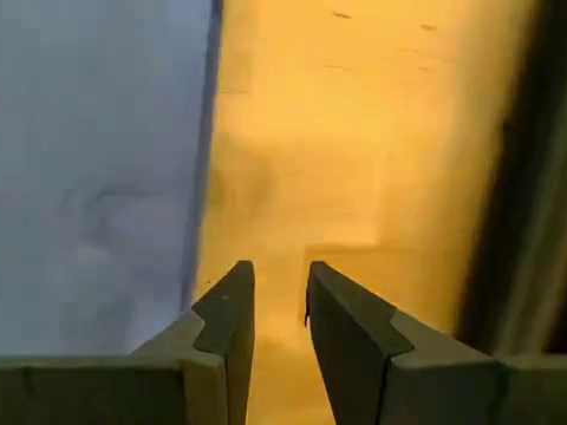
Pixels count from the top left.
[request] What depth would a depth sensor at the camera report for the spot at (41, 307)?
(a) 11.2 centimeters (b) 16.9 centimeters
[reply] (a) 11.2 centimeters
[request] need distance the spot at (521, 174) to the spot at (331, 51)
(a) 8.6 centimeters (b) 14.6 centimeters
[reply] (a) 8.6 centimeters
[request] please estimate depth for the spot at (331, 51)
(a) 11.9 centimeters (b) 6.9 centimeters
[reply] (a) 11.9 centimeters
[request] Need to know the nearer one: the spot at (226, 236) or the spot at (117, 57).
(a) the spot at (117, 57) (b) the spot at (226, 236)
[reply] (a) the spot at (117, 57)
[request] What's the depth of the spot at (53, 95) in this frame?
(a) 15.9 centimeters (b) 9.8 centimeters (c) 6.1 centimeters
[reply] (b) 9.8 centimeters
[request] How far away does the spot at (4, 218) sit from the point where this was shot?
(a) 19.3 centimeters (b) 10.2 centimeters (c) 36.4 centimeters (d) 68.6 centimeters
[reply] (b) 10.2 centimeters
[request] Give an estimate of the distance between the spot at (226, 236) and the spot at (117, 57).
(a) 6.2 centimeters (b) 10.6 centimeters (c) 3.6 centimeters
[reply] (a) 6.2 centimeters
